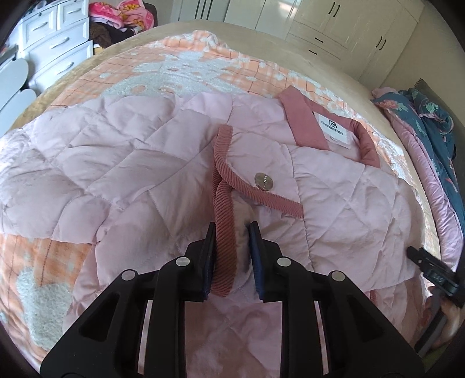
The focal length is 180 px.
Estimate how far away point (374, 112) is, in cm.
67.6
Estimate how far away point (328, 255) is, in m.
0.12
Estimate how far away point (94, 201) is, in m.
0.10
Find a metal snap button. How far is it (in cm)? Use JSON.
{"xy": [264, 181], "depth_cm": 13.1}
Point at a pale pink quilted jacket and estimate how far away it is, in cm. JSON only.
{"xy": [151, 162], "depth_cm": 14.1}
